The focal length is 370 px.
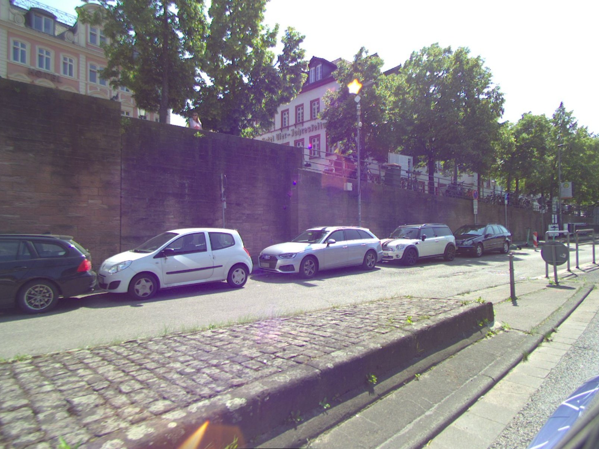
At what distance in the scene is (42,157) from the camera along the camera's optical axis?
9199 mm

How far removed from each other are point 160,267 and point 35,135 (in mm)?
5011

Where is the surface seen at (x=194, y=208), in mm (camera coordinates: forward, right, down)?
(11995, -3466, -514)

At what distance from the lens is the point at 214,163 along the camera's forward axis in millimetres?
12545

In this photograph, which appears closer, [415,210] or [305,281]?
[305,281]

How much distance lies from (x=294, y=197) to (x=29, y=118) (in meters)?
8.79

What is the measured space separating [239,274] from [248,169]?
525cm

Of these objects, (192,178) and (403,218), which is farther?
(403,218)

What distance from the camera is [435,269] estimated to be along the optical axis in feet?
42.0

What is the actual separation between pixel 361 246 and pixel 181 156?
6.51 m

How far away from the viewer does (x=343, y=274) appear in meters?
11.6

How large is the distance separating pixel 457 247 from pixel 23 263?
51.9 ft

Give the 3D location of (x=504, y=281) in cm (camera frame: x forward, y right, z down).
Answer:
(1053, 555, 148)

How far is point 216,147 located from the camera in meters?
12.6

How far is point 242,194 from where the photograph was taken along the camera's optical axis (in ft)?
43.5

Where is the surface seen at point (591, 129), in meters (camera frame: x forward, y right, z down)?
(32.72, 24.36, -7.68)

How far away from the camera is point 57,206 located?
9.42 m

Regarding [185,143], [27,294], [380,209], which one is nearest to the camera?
[27,294]

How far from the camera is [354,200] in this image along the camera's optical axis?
1629 cm

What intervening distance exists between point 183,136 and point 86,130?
113 inches

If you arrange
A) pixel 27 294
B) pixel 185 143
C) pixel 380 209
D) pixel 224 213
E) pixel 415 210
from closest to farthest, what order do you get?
pixel 27 294 < pixel 185 143 < pixel 224 213 < pixel 380 209 < pixel 415 210

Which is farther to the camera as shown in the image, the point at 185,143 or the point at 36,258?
the point at 185,143

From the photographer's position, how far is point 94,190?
10.0 m
